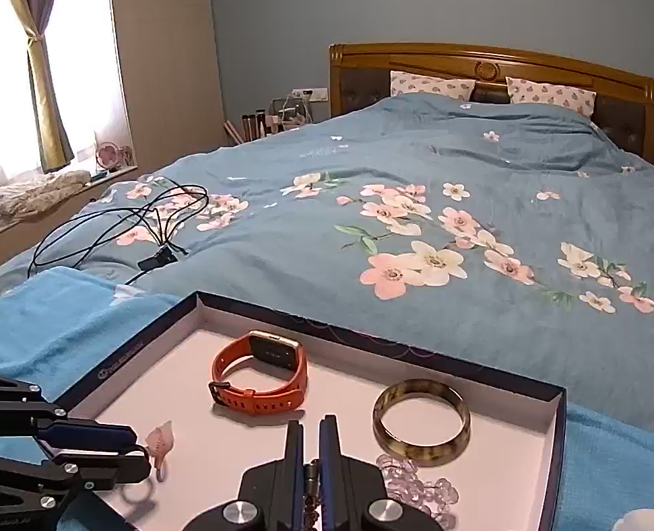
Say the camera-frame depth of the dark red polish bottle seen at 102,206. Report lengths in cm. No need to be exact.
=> no dark red polish bottle visible
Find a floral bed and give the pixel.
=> 440,241
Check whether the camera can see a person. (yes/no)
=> no
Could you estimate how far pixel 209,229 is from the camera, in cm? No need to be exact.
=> ~84 centimetres
